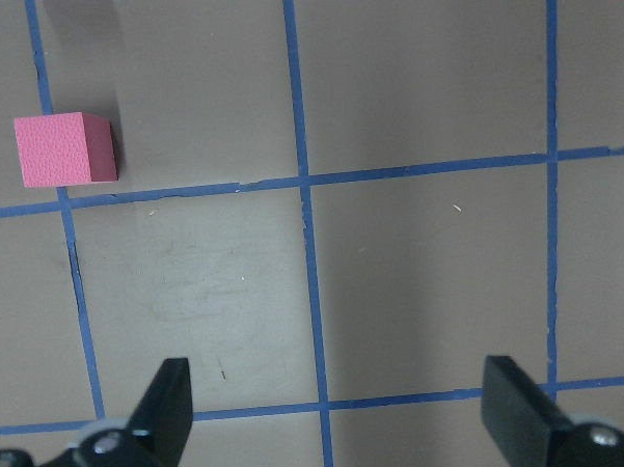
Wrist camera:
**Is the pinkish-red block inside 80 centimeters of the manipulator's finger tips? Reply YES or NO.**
YES

